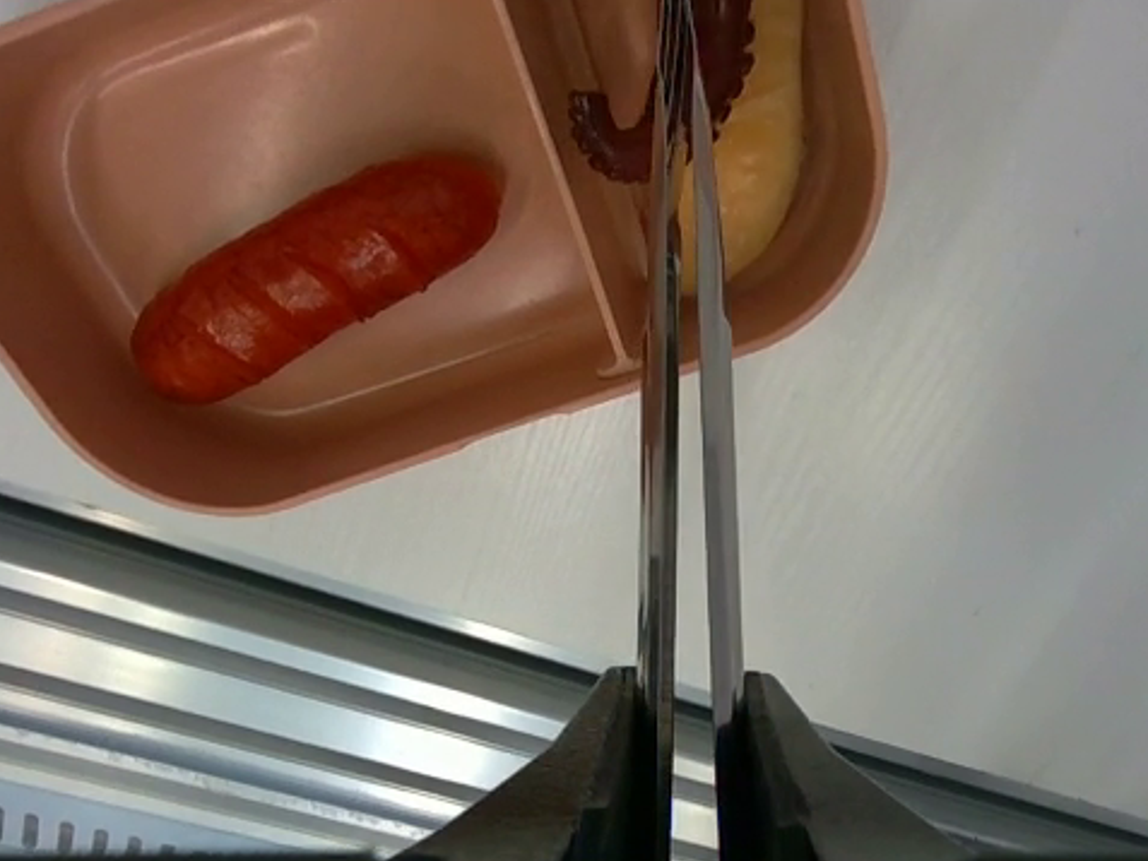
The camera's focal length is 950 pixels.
Quick question, how long is the red sausage? Give it in mm. Number only.
Answer:
90
Give me the depth of the red sausage. Give it in mm. Number only.
Answer:
196
